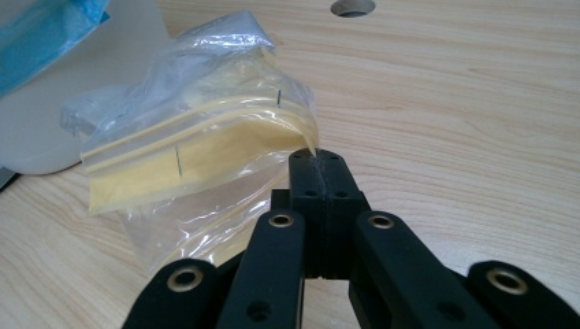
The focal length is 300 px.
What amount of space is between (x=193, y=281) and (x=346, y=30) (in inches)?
11.93

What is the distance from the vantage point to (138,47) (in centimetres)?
23.6

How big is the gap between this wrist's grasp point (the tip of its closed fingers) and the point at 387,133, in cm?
11.9

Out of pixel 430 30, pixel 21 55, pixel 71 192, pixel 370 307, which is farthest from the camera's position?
pixel 430 30

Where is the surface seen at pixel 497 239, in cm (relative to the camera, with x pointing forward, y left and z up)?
(15.6, -11.0, -4.0)

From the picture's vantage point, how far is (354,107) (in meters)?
0.232

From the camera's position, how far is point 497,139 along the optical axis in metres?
0.195

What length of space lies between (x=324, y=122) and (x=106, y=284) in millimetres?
176

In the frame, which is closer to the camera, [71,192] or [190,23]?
[71,192]

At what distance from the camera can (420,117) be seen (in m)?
0.216

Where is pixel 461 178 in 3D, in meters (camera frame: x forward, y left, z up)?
(0.180, -0.105, -0.009)

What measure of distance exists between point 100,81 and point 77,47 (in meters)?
0.029

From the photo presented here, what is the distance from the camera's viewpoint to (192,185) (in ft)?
0.504

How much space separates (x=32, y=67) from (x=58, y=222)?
10.1 cm

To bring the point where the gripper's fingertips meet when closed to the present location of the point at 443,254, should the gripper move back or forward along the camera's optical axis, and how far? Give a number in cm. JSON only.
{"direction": "forward", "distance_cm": 4.3}

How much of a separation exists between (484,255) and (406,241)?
0.385ft

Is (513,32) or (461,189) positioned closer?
(461,189)

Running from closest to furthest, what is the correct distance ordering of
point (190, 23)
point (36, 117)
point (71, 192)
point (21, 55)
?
1. point (21, 55)
2. point (36, 117)
3. point (71, 192)
4. point (190, 23)

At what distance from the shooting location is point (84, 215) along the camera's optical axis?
0.668 ft

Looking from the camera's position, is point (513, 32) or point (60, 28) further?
point (513, 32)

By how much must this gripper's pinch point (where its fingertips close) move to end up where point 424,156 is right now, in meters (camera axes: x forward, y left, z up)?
(0.081, -0.080, 0.011)

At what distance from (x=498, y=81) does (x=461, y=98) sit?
3.5 centimetres

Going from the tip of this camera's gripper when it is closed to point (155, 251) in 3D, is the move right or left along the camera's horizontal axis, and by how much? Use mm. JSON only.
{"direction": "left", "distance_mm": 84}

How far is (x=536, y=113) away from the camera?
0.669ft

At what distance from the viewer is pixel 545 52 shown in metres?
0.241

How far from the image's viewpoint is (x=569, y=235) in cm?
15.2

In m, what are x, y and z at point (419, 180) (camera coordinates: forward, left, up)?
(0.184, -0.080, -0.010)
